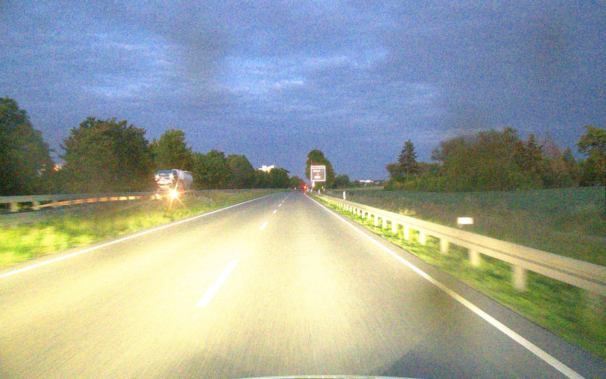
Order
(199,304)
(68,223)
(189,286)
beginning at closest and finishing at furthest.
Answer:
(199,304) → (189,286) → (68,223)

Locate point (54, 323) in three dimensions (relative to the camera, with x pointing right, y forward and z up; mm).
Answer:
(-2813, 5657, -1450)

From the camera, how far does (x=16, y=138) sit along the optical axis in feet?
152

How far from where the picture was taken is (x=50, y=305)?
6.55m

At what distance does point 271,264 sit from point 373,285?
2802mm

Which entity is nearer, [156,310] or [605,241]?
[156,310]

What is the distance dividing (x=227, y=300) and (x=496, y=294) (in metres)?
3.95

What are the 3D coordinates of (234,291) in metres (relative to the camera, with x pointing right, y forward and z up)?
(-1.10, 7.63, -1.49)

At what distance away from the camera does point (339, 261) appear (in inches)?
422

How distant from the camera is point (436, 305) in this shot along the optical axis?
6.70 metres

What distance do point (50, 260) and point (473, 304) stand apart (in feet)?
26.7

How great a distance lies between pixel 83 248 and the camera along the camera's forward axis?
12322 millimetres

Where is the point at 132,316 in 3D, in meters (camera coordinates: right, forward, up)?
(-2.08, 6.05, -1.47)

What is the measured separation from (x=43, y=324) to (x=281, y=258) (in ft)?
19.9

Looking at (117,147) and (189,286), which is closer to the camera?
(189,286)

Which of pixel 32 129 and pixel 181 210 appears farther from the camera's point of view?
pixel 32 129

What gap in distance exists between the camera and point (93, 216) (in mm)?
16794

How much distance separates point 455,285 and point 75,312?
5514 mm

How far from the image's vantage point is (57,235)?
41.2 ft

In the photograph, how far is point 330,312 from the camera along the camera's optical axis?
643cm

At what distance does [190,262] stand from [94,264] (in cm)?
181

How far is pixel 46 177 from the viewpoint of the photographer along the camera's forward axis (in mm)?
51710

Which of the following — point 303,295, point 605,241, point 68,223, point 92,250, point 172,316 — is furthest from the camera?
point 68,223
